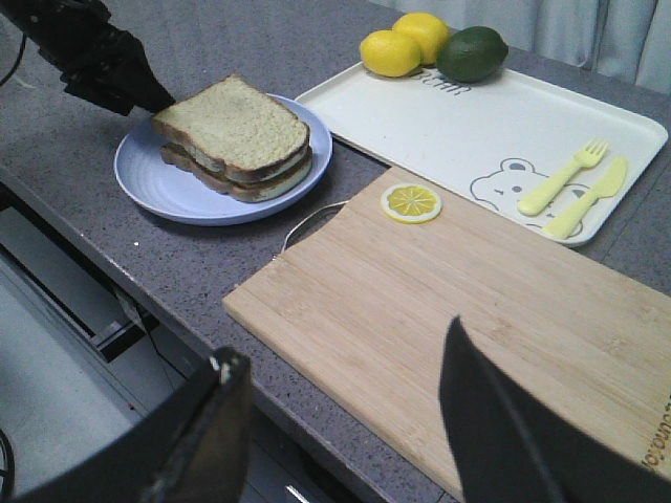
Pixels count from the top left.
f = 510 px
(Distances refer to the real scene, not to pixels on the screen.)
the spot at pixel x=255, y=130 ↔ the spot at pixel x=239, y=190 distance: 64 mm
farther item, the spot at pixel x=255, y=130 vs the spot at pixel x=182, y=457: The spot at pixel x=255, y=130
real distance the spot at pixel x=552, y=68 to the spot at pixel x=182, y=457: 777 mm
